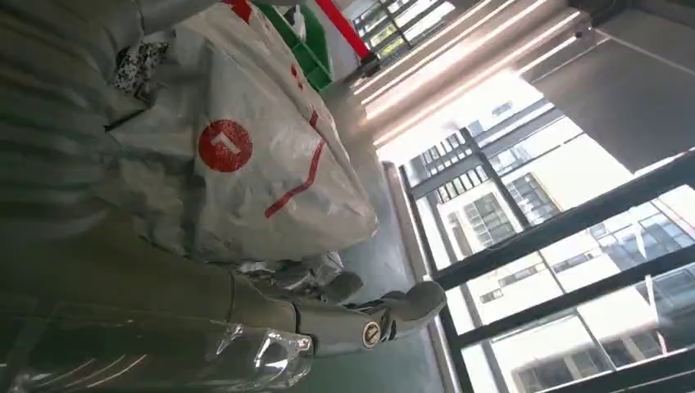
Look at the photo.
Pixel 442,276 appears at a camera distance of 2.830 metres.
